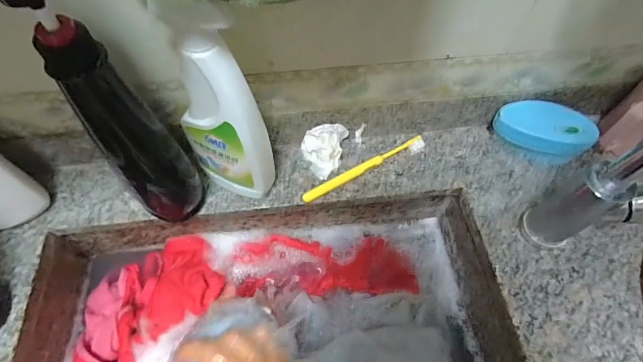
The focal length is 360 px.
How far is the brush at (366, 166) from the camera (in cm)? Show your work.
Opposite edges: (302, 200), (421, 136)
Real span across the view: about 17.2 cm
Span in pixels = sqrt((421 - 302)^2 + (200 - 136)^2) = 135 px
Depth = focal length * real span / span in pixels = 360 * 17.2 / 135 = 45.9 cm
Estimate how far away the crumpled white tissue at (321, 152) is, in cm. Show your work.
Opposite edges: (324, 124), (324, 180)
Real span across the view: about 7.1 cm
Span in pixels = 180 - 124 = 56 px
Depth = focal length * real span / span in pixels = 360 * 7.1 / 56 = 45.6 cm
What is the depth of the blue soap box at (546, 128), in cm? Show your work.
Opposite edges: (495, 114), (597, 141)
Real span across the view: about 13.4 cm
Span in pixels = sqrt((597 - 495)^2 + (141 - 114)^2) = 106 px
Depth = focal length * real span / span in pixels = 360 * 13.4 / 106 = 45.5 cm
